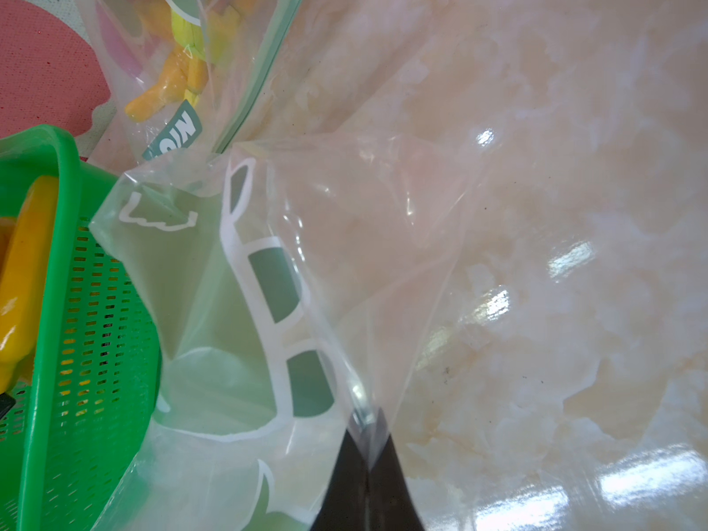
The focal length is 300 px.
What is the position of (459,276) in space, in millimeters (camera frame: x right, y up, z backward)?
(62, -6, -174)

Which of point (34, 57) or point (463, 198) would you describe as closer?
point (463, 198)

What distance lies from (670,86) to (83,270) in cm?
37.8

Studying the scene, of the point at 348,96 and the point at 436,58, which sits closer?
the point at 436,58

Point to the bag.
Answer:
(221, 322)

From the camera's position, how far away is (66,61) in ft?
1.172

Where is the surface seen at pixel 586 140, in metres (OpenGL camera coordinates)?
(0.118, 0.059, -0.147)

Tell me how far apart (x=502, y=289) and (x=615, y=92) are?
105mm

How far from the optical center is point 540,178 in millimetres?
156

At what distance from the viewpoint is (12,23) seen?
0.316 m

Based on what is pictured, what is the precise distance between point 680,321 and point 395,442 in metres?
0.154

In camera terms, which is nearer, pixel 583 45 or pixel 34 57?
pixel 583 45

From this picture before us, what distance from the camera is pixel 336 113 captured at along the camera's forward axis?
221 mm

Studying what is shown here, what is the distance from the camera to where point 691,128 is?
128mm

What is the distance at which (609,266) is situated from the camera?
14.0 centimetres

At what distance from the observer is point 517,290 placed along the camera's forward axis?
0.159 metres

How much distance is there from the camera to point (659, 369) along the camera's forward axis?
0.131m

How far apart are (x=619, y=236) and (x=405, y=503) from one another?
15.2 cm
